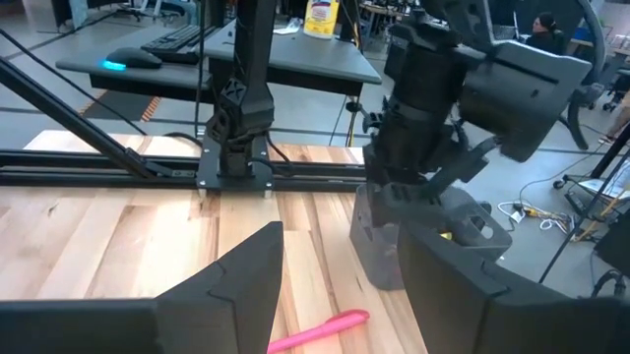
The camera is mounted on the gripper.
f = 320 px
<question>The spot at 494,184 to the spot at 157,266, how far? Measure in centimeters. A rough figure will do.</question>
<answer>286 cm.</answer>
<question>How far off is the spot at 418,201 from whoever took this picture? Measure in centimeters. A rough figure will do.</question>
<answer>29 cm.</answer>
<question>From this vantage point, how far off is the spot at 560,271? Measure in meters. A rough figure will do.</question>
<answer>1.92 m.</answer>
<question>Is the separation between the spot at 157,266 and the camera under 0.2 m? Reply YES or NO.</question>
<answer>NO.</answer>
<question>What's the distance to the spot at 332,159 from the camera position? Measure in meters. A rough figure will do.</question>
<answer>0.70 m.</answer>
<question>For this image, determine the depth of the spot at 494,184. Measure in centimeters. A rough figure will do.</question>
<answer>267 cm.</answer>
